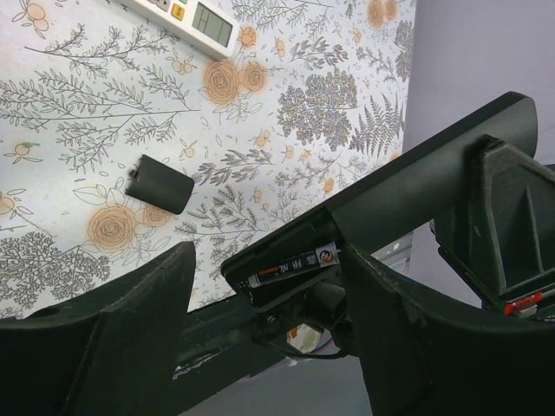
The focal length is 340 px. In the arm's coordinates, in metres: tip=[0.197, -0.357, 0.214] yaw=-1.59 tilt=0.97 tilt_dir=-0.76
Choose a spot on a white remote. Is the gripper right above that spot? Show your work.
White remote: at (195, 21)
Where the gripper would land: (267, 252)
Error right in the image ≈ 0.074 m, ignoring height (the point only appears left of the landing spot because of the viewpoint)
Error up in the image ≈ 0.143 m
Image right, in the arm's axes = (cos(yaw), sin(yaw)) = (cos(-1.59), sin(-1.59)) = (-0.019, -1.000)
Image up, in the arm's axes = (-sin(yaw), cos(yaw)) = (1.000, -0.019)
Move = error right * image right + error up * image up = 0.074 * (-0.019, -1.000) + 0.143 * (1.000, -0.019) = (0.142, -0.077) m
Target = tip + move = (0.197, -0.357) + (0.142, -0.077) = (0.339, -0.434) m
Length of the move = sqrt(0.142^2 + (-0.077)^2) = 0.162 m
Lined up (within 0.02 m)? 0.162 >= 0.02, so no
